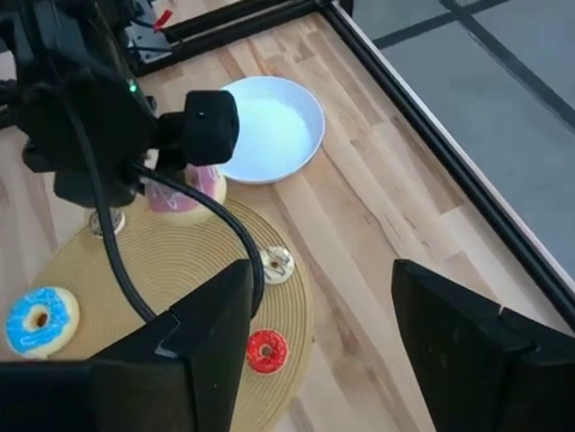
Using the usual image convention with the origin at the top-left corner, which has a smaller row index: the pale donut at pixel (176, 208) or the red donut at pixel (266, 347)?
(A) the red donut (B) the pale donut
(B) the pale donut
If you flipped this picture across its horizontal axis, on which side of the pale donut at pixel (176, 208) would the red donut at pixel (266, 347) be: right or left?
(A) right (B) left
(A) right
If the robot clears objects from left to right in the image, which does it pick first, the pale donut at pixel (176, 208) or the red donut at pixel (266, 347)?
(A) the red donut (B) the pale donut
(B) the pale donut
